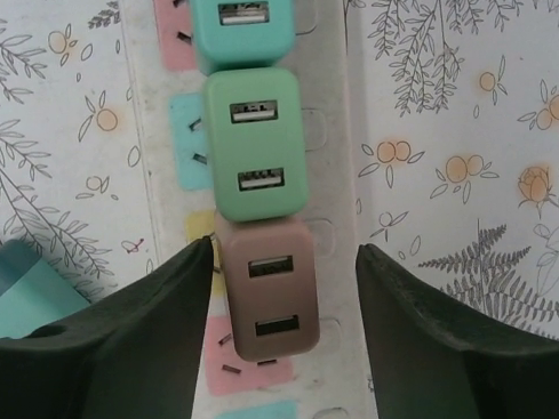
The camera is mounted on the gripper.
If this photo were rotated 90 degrees clockwise, would the loose teal plug at pixel (1,292) end up above or below the white power strip?
a) above
b) below
Answer: a) above
If the photo is cropped starting at the upper edge, would the green plug at pixel (254,145) be removed before the brown plug at pixel (273,292)?
a) no
b) yes
Answer: b) yes
With image rows numbered from the top starting at zero, is the row number of the loose teal plug at pixel (1,292) larger than that of the white power strip?
a) no
b) yes
Answer: b) yes
Which way would a fan aimed from the loose teal plug at pixel (1,292) at the white power strip push the air, left or right as seen by the camera?
a) right
b) left
Answer: a) right
